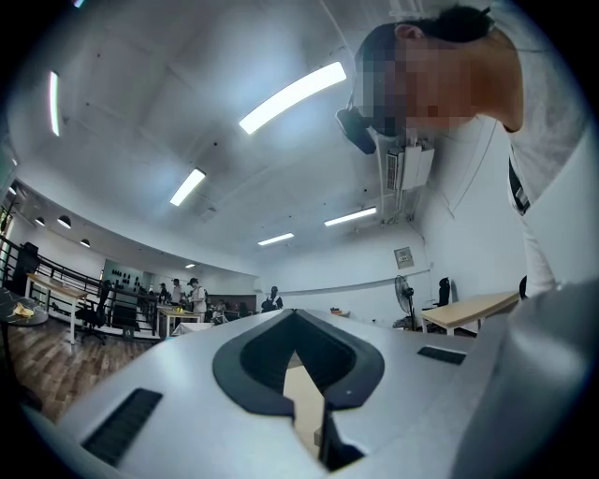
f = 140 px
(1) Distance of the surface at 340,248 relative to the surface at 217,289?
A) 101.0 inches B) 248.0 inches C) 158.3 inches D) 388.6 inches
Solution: B)
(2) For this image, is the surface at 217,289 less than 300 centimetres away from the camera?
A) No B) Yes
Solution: A)
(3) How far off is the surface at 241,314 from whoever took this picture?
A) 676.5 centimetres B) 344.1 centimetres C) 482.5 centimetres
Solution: C)
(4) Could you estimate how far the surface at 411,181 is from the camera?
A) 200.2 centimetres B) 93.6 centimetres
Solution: A)
